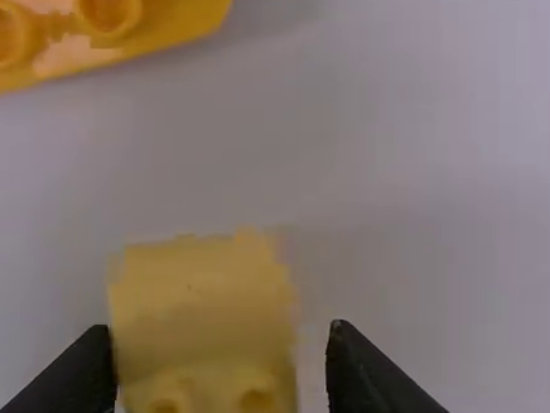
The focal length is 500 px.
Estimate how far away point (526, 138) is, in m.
0.097
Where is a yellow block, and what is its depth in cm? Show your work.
Pixel: (206, 316)
Edge pixels: (113, 354), (294, 347)
Apparent size = sqrt((294 - 113)**2 + (354 - 347)**2) = 181 px
True size ~ 3.1 cm
Depth = focal length * true size / apparent size = 500 * 3.1 / 181 = 8.6 cm
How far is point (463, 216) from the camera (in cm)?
10.2
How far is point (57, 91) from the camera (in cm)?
9.1
